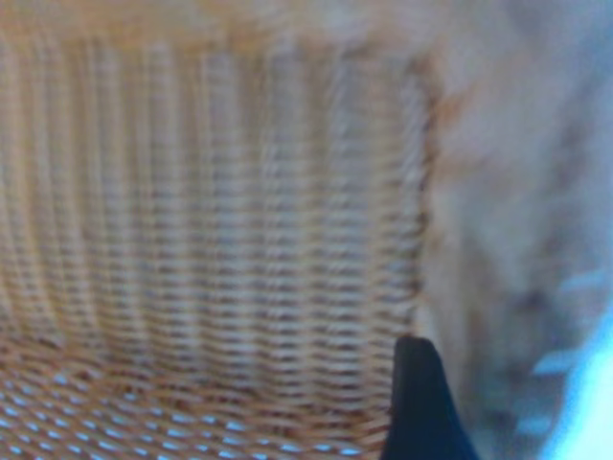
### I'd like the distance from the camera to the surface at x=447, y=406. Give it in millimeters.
96

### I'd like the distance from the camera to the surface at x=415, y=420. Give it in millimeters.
92

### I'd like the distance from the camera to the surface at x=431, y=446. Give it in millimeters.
85

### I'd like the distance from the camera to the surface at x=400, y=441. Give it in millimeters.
86

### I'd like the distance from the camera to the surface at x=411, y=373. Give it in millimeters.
106

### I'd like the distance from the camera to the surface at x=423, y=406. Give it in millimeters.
95

